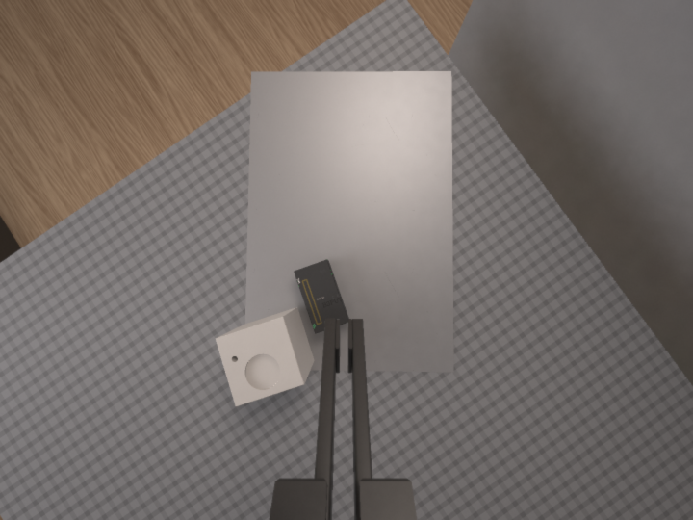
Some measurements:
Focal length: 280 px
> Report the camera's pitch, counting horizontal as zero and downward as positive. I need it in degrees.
87
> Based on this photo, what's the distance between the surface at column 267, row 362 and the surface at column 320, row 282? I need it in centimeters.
10.4
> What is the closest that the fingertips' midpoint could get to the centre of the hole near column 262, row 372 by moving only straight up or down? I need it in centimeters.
10.8
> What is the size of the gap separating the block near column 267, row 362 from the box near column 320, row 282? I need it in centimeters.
1.5
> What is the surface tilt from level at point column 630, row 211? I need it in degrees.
90
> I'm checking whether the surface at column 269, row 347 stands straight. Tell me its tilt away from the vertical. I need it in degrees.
90
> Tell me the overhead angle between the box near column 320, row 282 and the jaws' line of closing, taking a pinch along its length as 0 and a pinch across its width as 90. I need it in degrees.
70
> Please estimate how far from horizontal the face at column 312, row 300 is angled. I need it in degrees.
0
